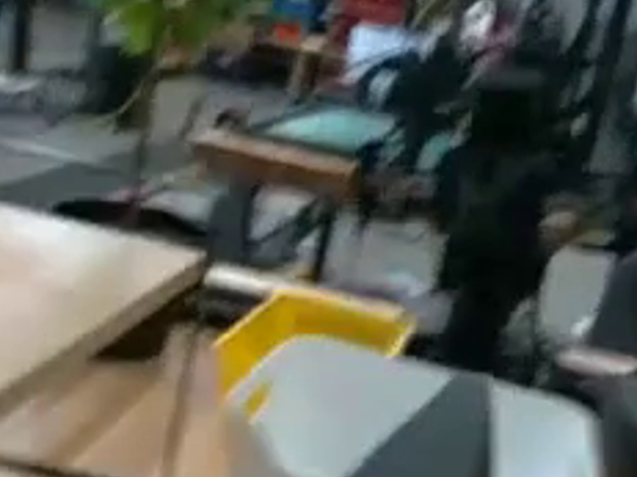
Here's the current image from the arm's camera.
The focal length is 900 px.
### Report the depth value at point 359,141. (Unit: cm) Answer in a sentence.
Point 359,141 sits 200.8 centimeters from the camera.

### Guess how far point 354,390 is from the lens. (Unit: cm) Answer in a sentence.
Point 354,390 sits 57.4 centimeters from the camera.

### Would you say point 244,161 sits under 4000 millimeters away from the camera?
Yes

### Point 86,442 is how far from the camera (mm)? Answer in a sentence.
In this image, the depth of point 86,442 is roughly 582 millimeters.

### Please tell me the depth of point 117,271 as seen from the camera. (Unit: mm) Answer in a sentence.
The camera sees point 117,271 at a depth of 442 millimeters.

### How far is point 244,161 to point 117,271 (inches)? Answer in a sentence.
From point 244,161 to point 117,271 it is 58.5 inches.

